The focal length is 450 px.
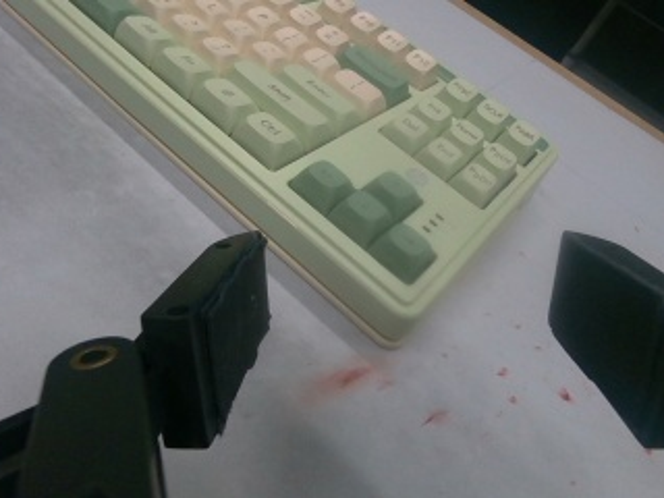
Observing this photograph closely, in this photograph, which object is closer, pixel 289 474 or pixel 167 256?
pixel 289 474

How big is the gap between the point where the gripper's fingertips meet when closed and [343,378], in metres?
0.053

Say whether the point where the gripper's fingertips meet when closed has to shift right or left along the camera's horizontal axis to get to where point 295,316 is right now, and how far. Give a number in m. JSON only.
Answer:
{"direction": "left", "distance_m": 0.032}

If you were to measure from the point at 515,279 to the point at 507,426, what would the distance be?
0.073 meters

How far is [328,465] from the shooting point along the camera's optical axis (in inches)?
5.08

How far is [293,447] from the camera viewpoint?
0.130 metres

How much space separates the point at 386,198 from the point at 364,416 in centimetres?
7.7

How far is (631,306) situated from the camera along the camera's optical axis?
0.241ft

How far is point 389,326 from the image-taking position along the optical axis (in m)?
0.151

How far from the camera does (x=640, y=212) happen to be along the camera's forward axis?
0.280m

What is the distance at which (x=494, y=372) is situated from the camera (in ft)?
0.543

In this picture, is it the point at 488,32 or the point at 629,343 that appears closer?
the point at 629,343

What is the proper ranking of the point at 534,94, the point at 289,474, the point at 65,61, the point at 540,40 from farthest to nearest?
the point at 540,40, the point at 534,94, the point at 65,61, the point at 289,474

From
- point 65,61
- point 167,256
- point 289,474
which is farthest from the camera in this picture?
point 65,61

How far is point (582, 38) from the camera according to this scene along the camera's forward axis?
1410mm

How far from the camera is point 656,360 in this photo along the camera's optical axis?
67mm

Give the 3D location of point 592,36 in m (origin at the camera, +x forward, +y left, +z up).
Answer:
(1.386, -0.848, 0.694)

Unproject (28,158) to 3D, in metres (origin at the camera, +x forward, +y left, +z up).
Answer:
(0.168, 0.106, 0.032)

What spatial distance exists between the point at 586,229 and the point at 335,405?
19.1 centimetres

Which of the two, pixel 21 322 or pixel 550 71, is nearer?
pixel 21 322

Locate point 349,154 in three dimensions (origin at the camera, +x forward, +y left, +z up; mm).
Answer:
(185, -8, 39)

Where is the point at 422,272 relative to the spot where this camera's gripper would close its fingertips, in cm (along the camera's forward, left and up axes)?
(4.5, -1.2, -0.2)

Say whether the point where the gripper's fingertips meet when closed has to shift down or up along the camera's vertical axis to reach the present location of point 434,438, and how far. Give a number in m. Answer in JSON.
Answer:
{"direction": "down", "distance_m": 0.055}

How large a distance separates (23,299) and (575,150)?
0.325m

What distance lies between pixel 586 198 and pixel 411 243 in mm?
180

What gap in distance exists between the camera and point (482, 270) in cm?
20.0
